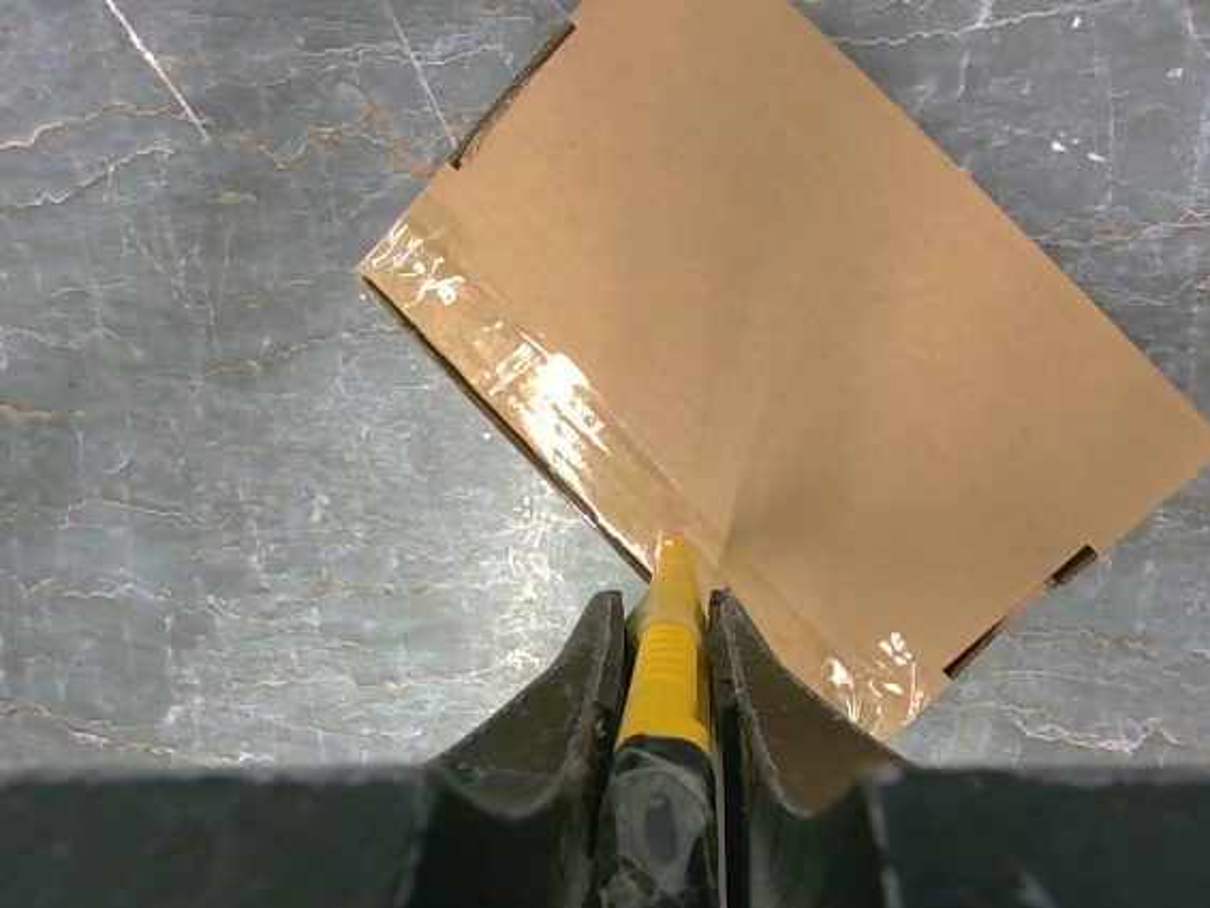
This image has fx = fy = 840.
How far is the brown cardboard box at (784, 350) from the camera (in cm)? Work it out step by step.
Real size ≈ 19.4 cm
Edges: (519, 81), (1027, 598)
Size in pixels = √((1027 − 519)² + (598 − 81)²) = 725 px
Distance = focal length × real size ÷ size in pixels = 840 × 19.4 ÷ 725 = 22.5 cm
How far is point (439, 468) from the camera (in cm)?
27.9
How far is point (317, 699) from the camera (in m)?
0.30
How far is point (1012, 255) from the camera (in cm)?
21.2
